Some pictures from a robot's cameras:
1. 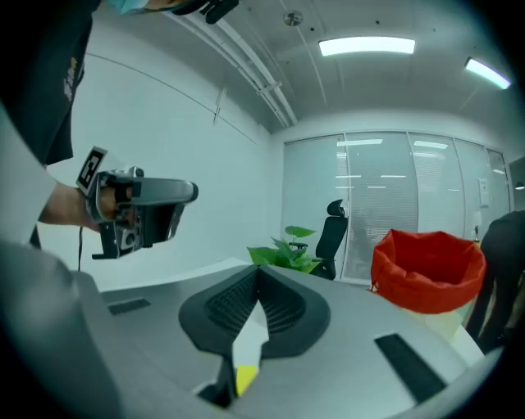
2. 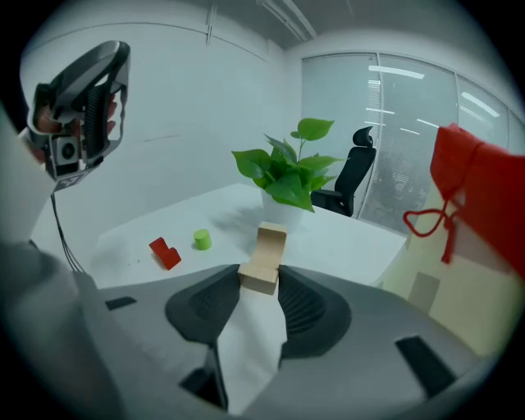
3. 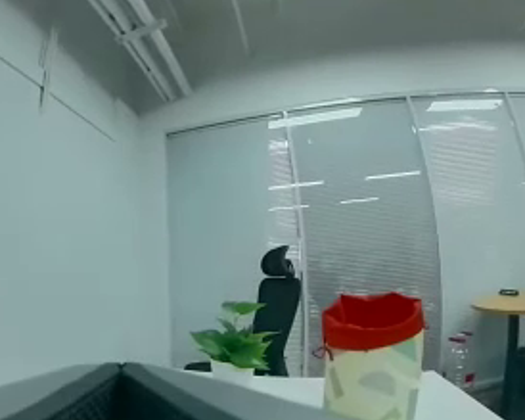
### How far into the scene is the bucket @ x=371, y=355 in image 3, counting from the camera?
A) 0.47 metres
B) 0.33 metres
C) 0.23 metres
A

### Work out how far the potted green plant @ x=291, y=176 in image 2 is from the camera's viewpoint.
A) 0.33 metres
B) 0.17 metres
B

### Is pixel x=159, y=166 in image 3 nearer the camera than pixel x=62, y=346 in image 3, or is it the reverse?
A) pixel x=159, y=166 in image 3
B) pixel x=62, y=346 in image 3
B

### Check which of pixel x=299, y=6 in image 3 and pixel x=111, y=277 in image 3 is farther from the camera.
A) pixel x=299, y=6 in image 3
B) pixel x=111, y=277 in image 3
A

